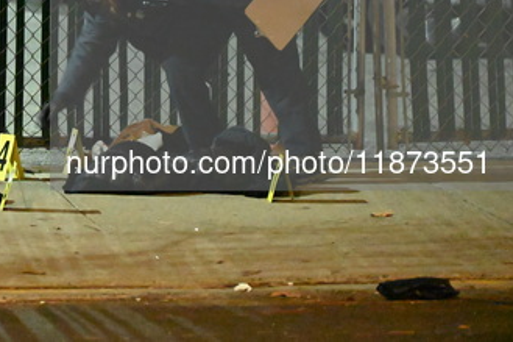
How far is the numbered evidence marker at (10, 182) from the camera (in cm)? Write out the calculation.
Opposite edges: (12, 159), (4, 210)
Actual size across the view ≈ 28.2 cm
Size in pixels = √((12 − 4)² + (210 − 159)²) = 52 px
Focal length ≈ 2940 px
Depth = focal length × actual size ÷ size in pixels = 2940 × 28.2 ÷ 52 = 1594.4 cm
